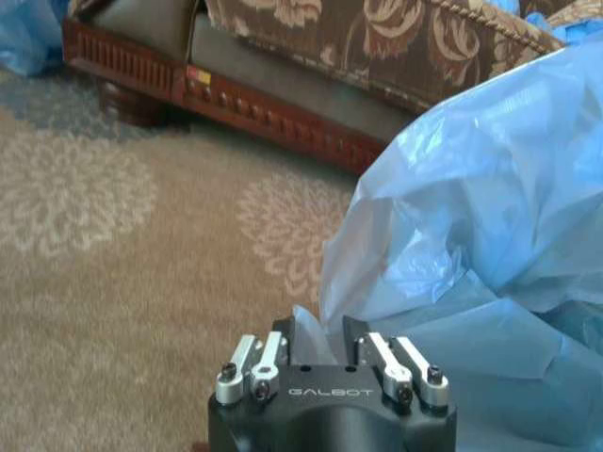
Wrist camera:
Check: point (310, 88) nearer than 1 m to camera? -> Yes.
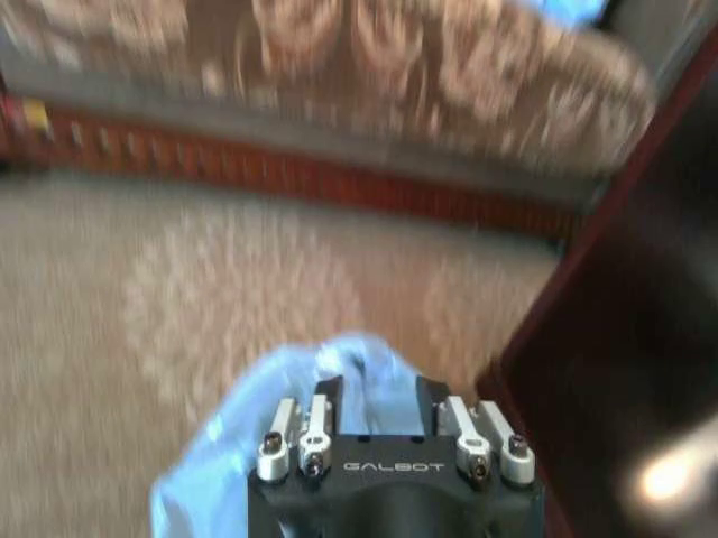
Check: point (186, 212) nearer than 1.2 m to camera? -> Yes.
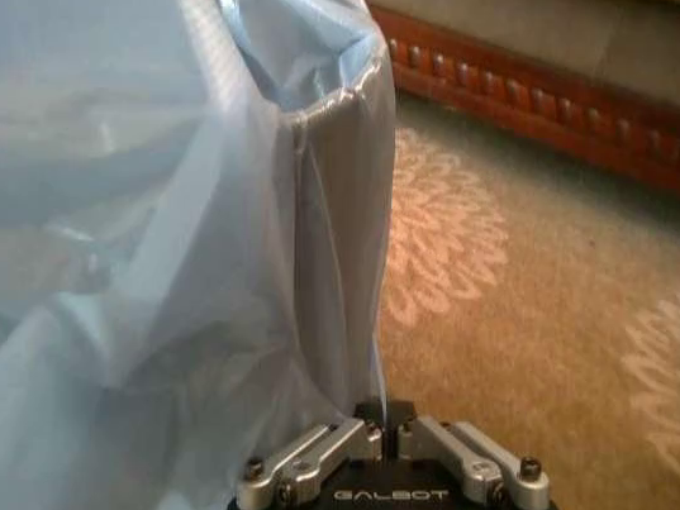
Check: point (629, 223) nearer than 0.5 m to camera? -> No.
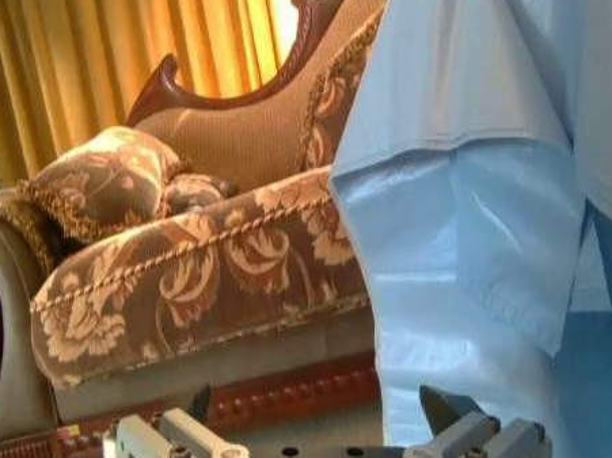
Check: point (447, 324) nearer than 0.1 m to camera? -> No.
